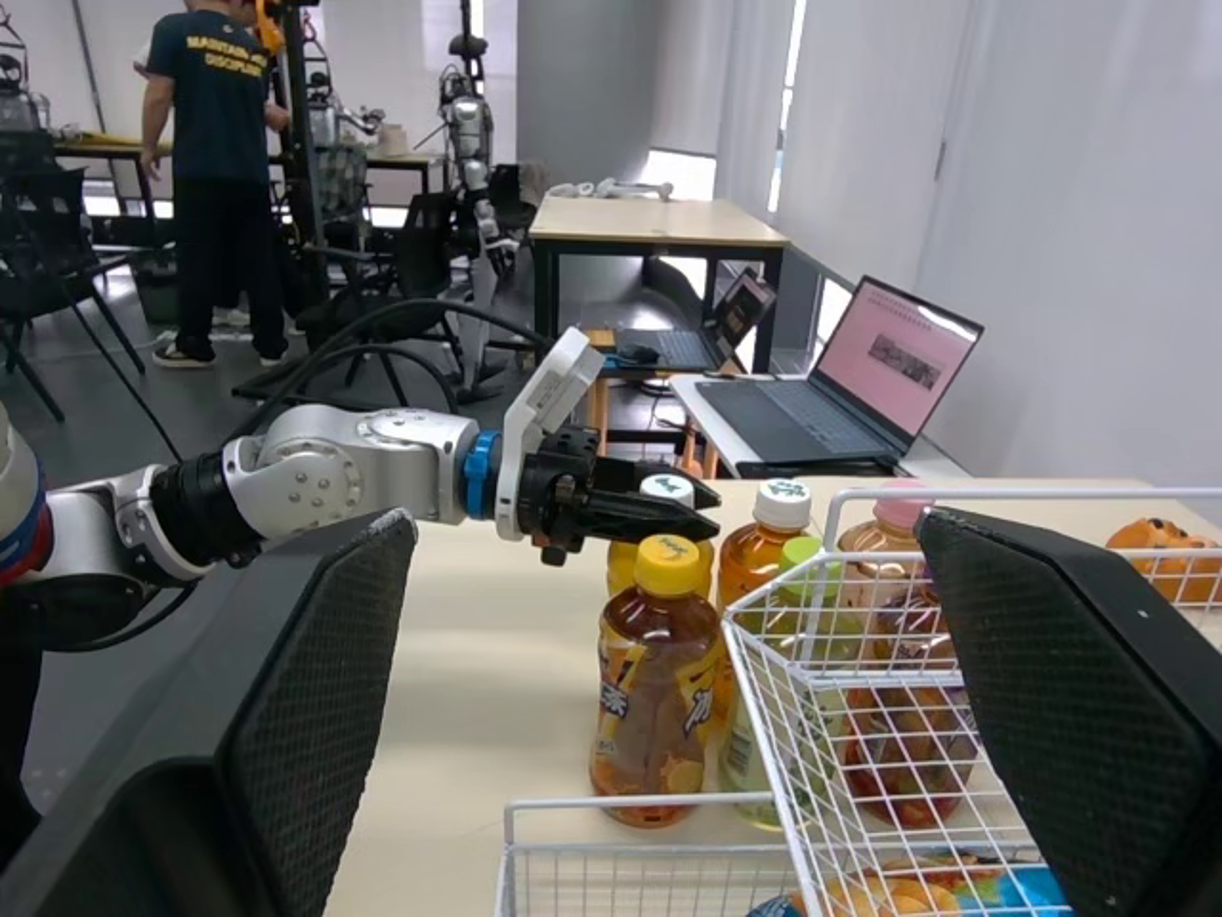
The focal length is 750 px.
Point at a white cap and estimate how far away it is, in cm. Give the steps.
Pixel: (783, 501)
Endpoints: (755, 505), (810, 505)
Apparent size = 810 - 755 = 55 px
True size ≈ 2.9 cm
Depth = focal length × true size / apparent size = 750 × 2.9 / 55 = 39.5 cm
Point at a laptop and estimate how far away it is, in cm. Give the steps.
Pixel: (898, 348)
Endpoints: (755, 450), (961, 318)
Apparent size = √((961 - 755)² + (450 - 318)²) = 245 px
True size ≈ 35.7 cm
Depth = focal length × true size / apparent size = 750 × 35.7 / 245 = 109.3 cm
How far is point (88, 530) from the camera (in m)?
0.36
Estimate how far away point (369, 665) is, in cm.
8.4
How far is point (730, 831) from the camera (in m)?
0.40
